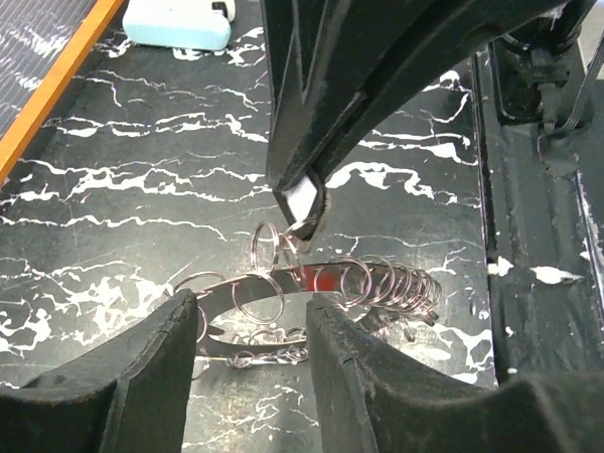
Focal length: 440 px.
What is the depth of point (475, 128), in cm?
35.5
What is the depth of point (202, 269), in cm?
32.6
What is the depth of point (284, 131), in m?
0.146
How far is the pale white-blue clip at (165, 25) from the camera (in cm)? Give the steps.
Physical size ~ 10.7 cm
Endpoints: (122, 25), (231, 25)
Size in pixels = 231 - 122 = 109 px
Distance from the camera = focal length * physical size / size in pixels = 440 * 10.7 / 109 = 43.2 cm
